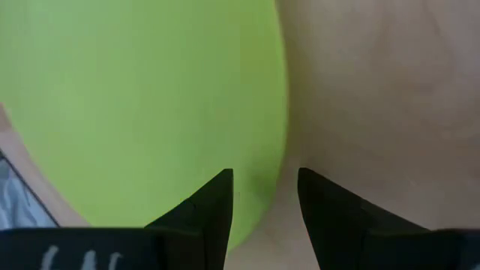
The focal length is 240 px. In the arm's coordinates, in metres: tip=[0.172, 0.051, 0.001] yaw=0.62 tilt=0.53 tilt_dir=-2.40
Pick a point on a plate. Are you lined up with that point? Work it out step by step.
Plate: pixel (151, 98)
Where the gripper would land: (275, 164)
Error right in the image: about -0.080 m
Error up in the image: about 0.023 m
Image right, in the arm's axes = (cos(yaw), sin(yaw)) = (cos(0.62), sin(0.62)) = (0.814, 0.581)
Image up, in the arm's axes = (-sin(yaw), cos(yaw)) = (-0.581, 0.814)
Move = error right * image right + error up * image up = -0.080 * (0.814, 0.581) + 0.023 * (-0.581, 0.814) = (-0.078, -0.028) m
Target = tip + move = (0.172, 0.051) + (-0.078, -0.028) = (0.094, 0.023) m
Length of the move = sqrt((-0.078)^2 + (-0.028)^2) = 0.083 m
Lined up (within 0.02 m)? 0.083 >= 0.02, so no
